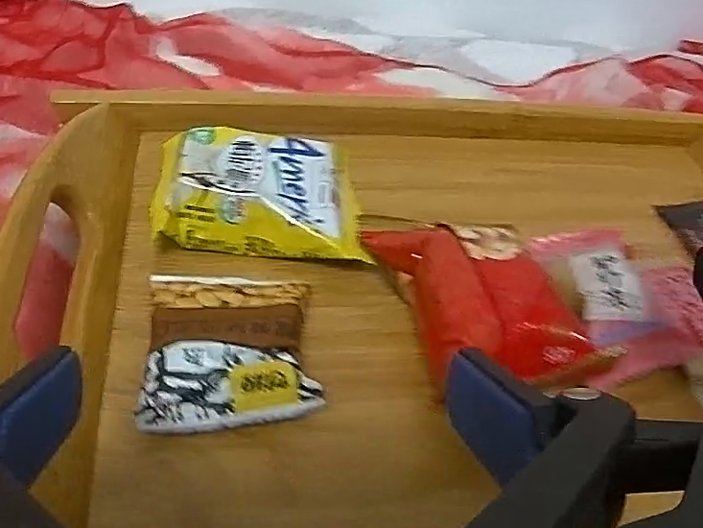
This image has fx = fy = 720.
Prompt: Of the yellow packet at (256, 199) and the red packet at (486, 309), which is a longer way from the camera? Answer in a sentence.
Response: The yellow packet is farther.

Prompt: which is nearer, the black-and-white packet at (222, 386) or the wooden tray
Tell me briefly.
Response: the black-and-white packet

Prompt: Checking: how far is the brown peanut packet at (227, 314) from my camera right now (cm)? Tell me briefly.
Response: Depth: 22.6 cm.

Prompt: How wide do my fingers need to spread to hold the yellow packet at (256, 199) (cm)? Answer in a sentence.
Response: I'd estimate 7.7 cm.

